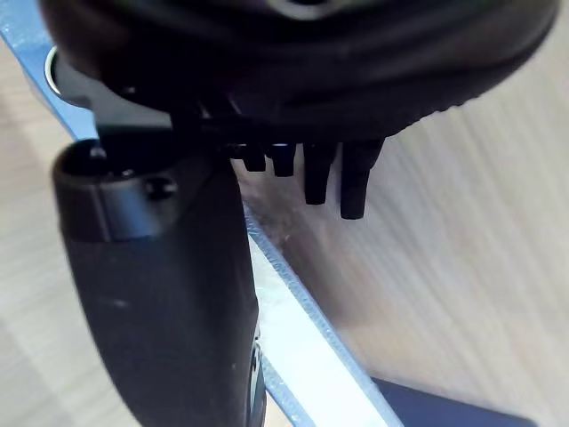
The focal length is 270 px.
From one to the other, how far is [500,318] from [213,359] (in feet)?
0.547

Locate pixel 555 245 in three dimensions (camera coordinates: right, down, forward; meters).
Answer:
(0.117, 0.013, 0.117)

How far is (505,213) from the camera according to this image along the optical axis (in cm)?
12.6

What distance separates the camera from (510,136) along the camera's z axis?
4.38 inches

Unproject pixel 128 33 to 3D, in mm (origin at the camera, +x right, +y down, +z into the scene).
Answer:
(-26, -30, 43)

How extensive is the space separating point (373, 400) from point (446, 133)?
130 mm

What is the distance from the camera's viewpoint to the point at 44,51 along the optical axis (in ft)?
0.400

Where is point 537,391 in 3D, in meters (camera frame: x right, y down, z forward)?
(0.146, 0.104, 0.154)

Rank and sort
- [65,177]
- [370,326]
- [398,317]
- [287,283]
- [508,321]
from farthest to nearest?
[370,326] → [398,317] → [508,321] → [287,283] → [65,177]

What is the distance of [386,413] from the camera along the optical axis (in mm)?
130

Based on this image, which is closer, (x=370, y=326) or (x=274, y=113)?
(x=274, y=113)

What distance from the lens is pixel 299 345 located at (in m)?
0.108

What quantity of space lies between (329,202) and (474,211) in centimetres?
9.2

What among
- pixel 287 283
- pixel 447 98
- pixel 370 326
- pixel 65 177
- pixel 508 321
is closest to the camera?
pixel 65 177

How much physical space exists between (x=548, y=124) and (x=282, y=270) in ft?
0.379

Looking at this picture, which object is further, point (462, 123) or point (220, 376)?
point (462, 123)

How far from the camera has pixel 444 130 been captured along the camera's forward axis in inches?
5.01

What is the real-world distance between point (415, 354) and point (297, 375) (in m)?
0.149

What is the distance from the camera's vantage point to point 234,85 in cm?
4.9

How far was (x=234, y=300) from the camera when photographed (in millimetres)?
64

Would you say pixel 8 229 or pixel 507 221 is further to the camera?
pixel 8 229

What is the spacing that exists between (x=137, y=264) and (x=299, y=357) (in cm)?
8.5

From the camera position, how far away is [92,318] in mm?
49
